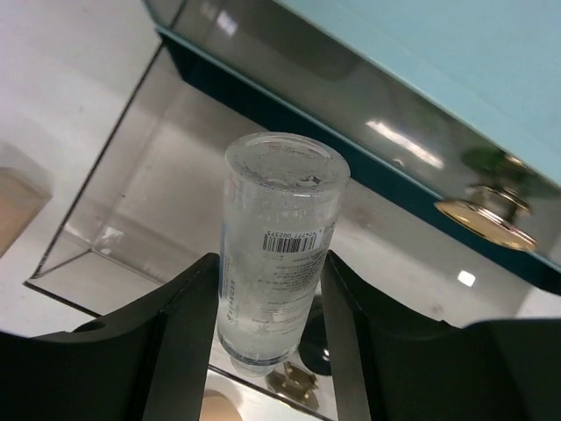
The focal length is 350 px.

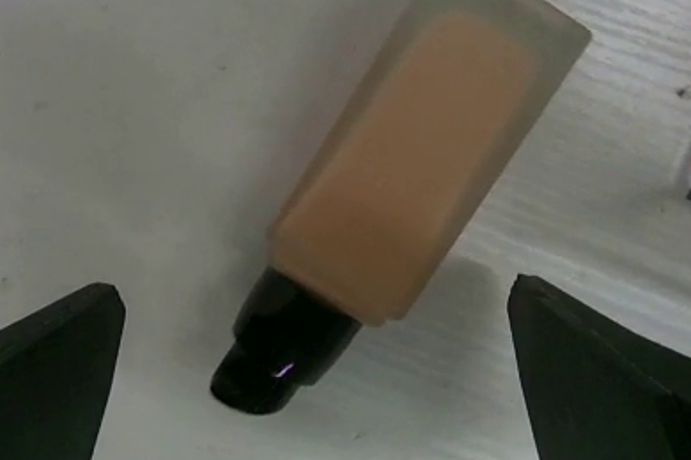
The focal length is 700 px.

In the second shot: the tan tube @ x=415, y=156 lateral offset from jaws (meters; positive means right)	0.019
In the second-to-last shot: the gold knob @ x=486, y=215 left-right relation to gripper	right
